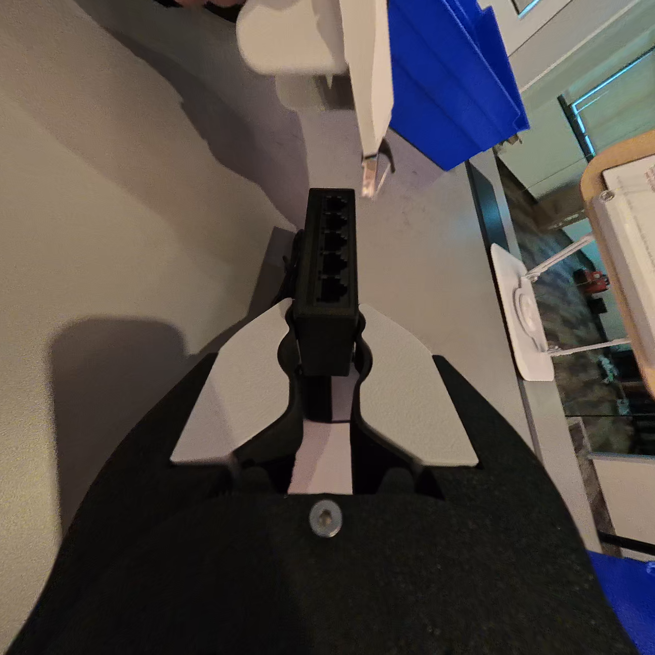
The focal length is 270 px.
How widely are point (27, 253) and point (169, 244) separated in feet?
0.17

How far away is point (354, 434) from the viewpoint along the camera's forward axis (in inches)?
2.91

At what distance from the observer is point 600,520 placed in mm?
2667

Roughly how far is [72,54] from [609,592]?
1.536ft

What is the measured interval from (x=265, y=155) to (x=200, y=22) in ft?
0.32

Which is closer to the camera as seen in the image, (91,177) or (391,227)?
(91,177)

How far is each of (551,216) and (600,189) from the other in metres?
5.43

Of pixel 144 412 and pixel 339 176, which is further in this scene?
pixel 339 176

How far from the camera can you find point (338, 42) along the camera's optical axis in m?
0.10

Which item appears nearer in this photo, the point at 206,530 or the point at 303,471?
the point at 206,530

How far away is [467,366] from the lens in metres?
0.31

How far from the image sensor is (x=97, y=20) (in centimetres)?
14.8

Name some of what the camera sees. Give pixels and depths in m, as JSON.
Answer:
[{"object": "switch", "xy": [331, 255], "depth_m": 0.115}, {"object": "instruction board", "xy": [627, 248], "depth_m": 0.309}, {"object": "plug", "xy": [370, 177], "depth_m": 0.134}]

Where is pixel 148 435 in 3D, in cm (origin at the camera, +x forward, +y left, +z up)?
(6.6, 4.3, -2.6)

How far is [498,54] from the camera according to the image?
0.37 m

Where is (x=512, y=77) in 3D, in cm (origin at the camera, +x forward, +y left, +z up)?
(35.2, -23.7, 31.9)

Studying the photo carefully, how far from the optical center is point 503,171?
3.83 m

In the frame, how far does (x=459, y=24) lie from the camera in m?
0.23
